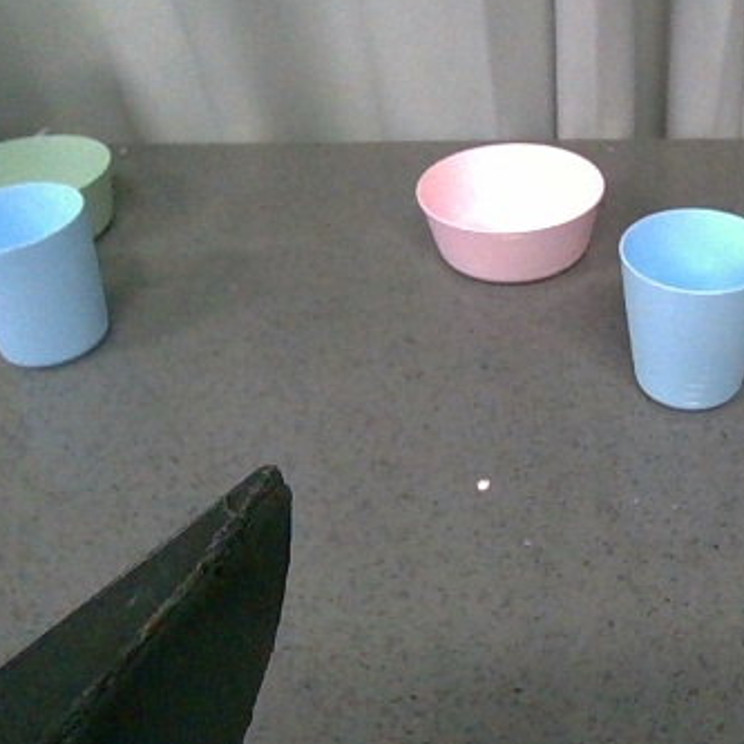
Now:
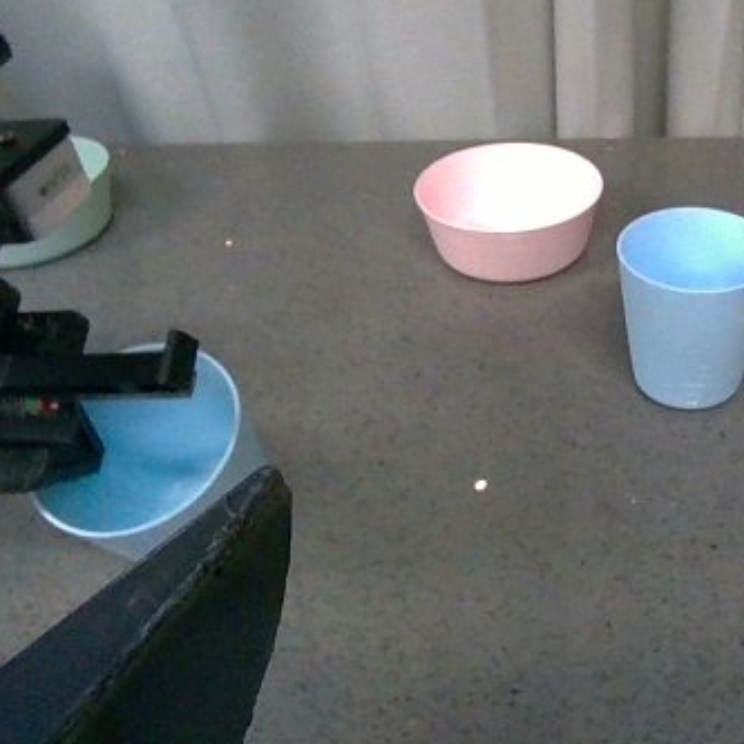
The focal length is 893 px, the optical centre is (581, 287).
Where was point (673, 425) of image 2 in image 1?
[675, 426]
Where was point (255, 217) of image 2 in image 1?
[257, 217]
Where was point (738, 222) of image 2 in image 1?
[740, 223]
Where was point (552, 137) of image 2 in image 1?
[554, 138]
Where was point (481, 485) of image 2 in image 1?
[484, 485]
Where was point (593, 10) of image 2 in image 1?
[594, 10]
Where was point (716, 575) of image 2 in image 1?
[717, 575]
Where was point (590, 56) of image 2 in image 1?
[591, 57]
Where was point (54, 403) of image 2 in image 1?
moved
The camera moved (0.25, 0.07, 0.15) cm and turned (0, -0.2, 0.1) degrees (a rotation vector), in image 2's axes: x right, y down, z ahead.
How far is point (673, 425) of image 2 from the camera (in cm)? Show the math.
In image 1: (675, 426)
Lens distortion: small
With the camera's turn undone = (675, 426) rotated by (0, 0.2, -0.1) degrees = (678, 426)
Parallax in x = 678 - 673 = 5 px, too small to triangulate
Estimated depth ~ 44.9 cm
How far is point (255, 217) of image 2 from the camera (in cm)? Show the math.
In image 1: (257, 217)
Lens distortion: small
With the camera's turn undone = (257, 217) rotated by (0, 0.2, -0.1) degrees = (260, 218)
Parallax in x = 260 - 255 = 5 px, too small to triangulate
Estimated depth ~ 63.4 cm
